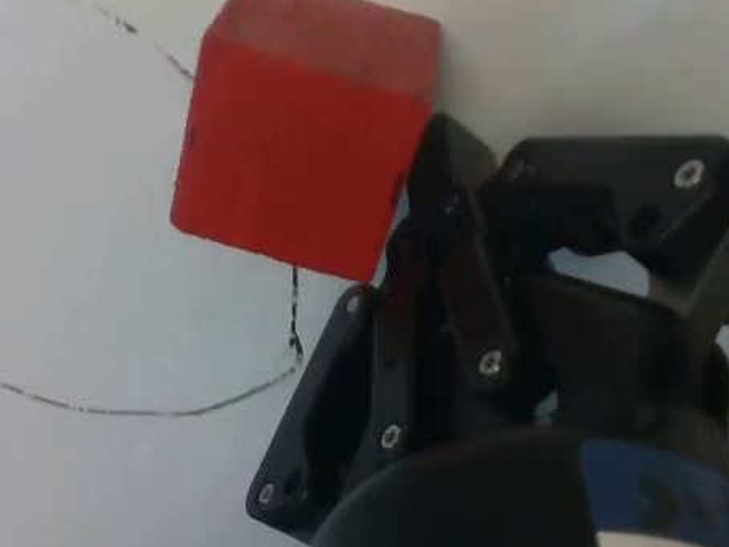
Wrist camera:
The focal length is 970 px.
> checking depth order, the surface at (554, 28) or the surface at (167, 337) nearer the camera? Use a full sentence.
Of the surface at (554, 28) and the surface at (167, 337), the camera is closer to the surface at (554, 28).
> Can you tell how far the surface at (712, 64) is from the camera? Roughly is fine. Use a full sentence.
The surface at (712, 64) sits 0.24 m from the camera.
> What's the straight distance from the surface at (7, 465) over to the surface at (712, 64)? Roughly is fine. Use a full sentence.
The vector from the surface at (7, 465) to the surface at (712, 64) has a length of 0.26 m.
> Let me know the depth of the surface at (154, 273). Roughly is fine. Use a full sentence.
The surface at (154, 273) lies at roughly 0.29 m from the camera.
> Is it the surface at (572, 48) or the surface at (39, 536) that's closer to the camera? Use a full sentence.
Of the surface at (572, 48) and the surface at (39, 536), the shallower in depth is the surface at (572, 48).
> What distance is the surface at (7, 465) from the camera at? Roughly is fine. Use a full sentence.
Measured from the camera, the surface at (7, 465) is 0.35 m away.
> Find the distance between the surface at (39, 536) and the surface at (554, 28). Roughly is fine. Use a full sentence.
From the surface at (39, 536) to the surface at (554, 28) it is 0.26 m.
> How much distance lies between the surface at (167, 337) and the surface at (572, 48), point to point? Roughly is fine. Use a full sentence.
The straight-line distance between the surface at (167, 337) and the surface at (572, 48) is 0.15 m.
